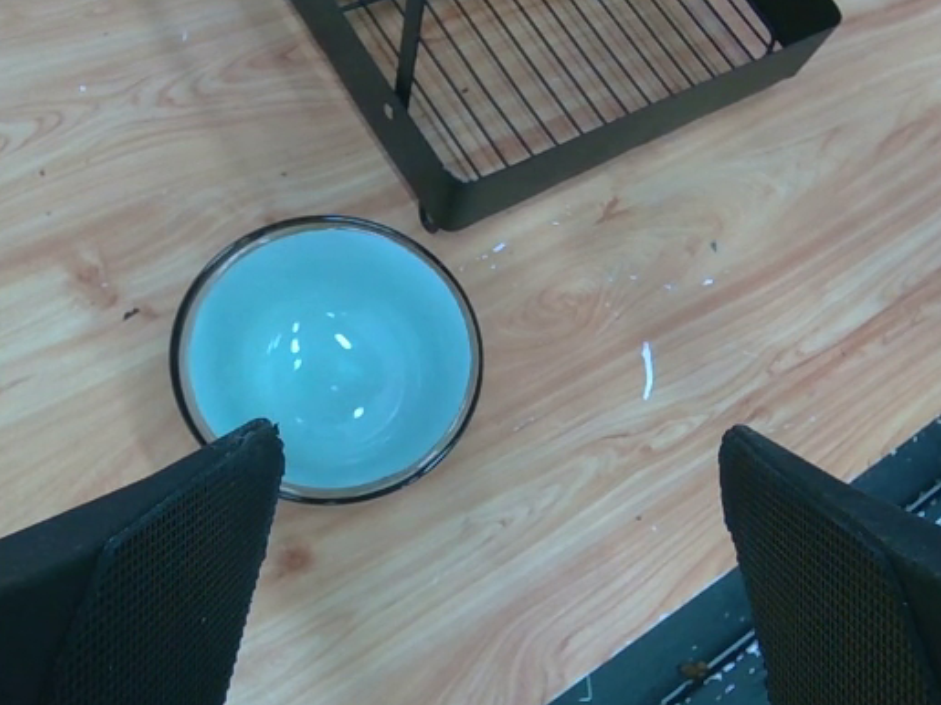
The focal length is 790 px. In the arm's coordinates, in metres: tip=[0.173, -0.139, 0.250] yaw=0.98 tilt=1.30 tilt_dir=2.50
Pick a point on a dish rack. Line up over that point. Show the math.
Dish rack: at (543, 53)
Spot straight below the gripper: (397, 582)
Offset right in the image ≈ 0.067 m
Offset up in the image ≈ 0.326 m
Image right, in the arm's axes = (cos(yaw), sin(yaw)) = (cos(0.98), sin(0.98)) = (0.557, 0.830)
Image up, in the arm's axes = (-sin(yaw), cos(yaw)) = (-0.830, 0.557)
Move = offset right × image right + offset up × image up = 0.067 × (0.557, 0.830) + 0.326 × (-0.830, 0.557) = (-0.233, 0.237) m
Target = tip + move = (0.173, -0.139) + (-0.233, 0.237) = (-0.060, 0.098) m
Distance to move = √((-0.233)² + 0.237²) = 0.332 m
Lined up before the move (within 0.02 m)? 0.332 ≥ 0.02, so no
